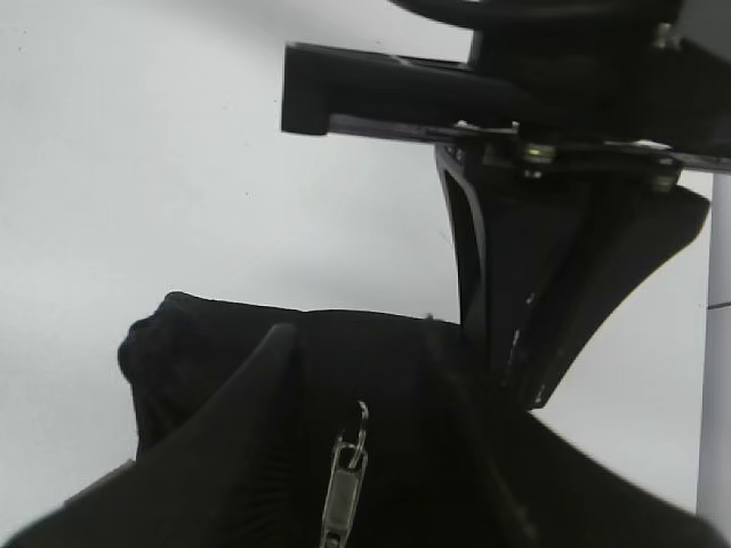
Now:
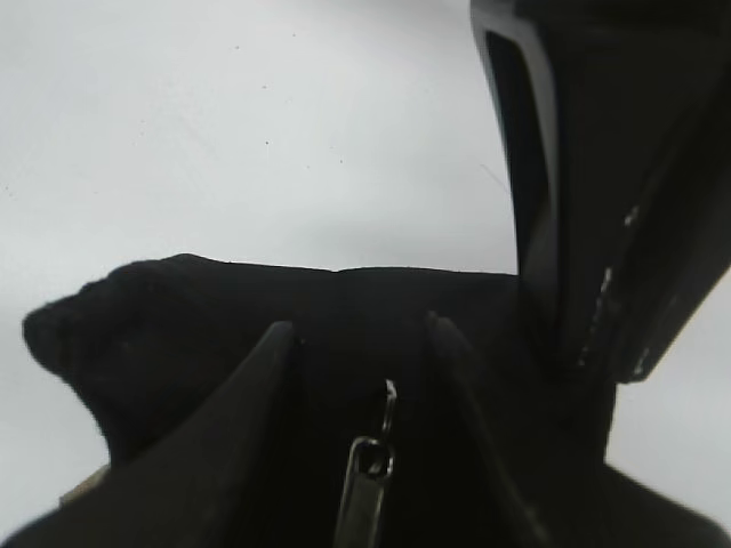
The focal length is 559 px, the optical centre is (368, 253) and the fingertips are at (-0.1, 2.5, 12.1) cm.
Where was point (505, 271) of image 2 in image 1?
[450, 320]
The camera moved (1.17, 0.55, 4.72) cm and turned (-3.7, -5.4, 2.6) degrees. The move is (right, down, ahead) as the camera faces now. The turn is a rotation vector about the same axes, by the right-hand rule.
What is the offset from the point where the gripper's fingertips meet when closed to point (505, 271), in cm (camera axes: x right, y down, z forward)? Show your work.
Match in image 1: (450, 320)
Lens distortion: small
Without the rotation = (450, 320) rotated by (3.7, 5.4, -2.6) degrees = (506, 279)
Disparity in y = 279 - 271 = 8 px, too small to triangulate
Estimated depth ≈ 35.2 cm
Right of the camera = (x - centre x) · depth / focal length = (505 - 368) · 35.2 / 559 = 8.6 cm
Down from the camera = (y - centre y) · depth / focal length = (271 - 253) · 35.2 / 559 = 1.1 cm
From the fingertips = (right, down, depth) - fingertips = (8.6, 1.1, 35.2) - (-0.1, 2.5, 12.1) = (8.7, -1.4, 23.1) cm
Would the fingertips close on that exact spot? no
